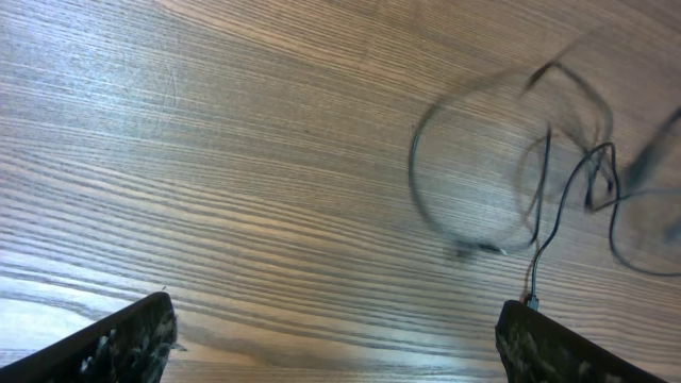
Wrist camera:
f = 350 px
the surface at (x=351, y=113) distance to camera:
29.7 cm.
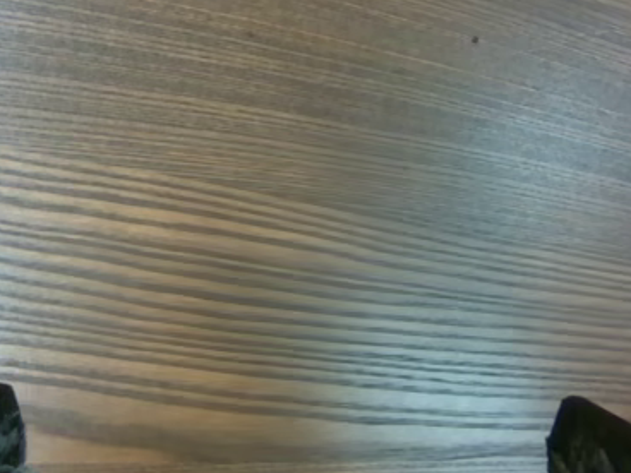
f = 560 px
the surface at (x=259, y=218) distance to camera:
25.3 cm.
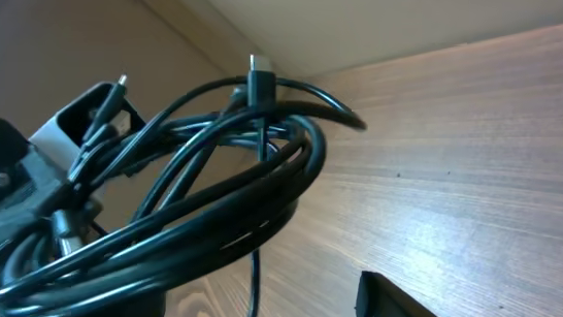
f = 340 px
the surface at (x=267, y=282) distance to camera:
55.9 cm.
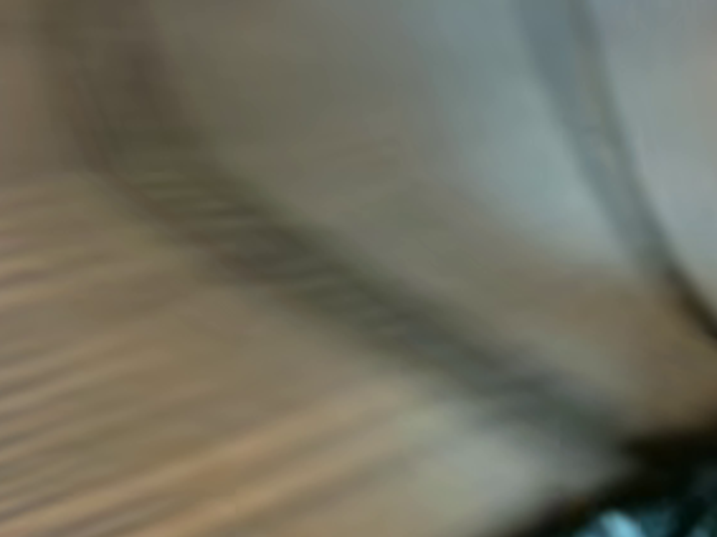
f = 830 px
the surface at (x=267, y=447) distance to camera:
25.5 cm.
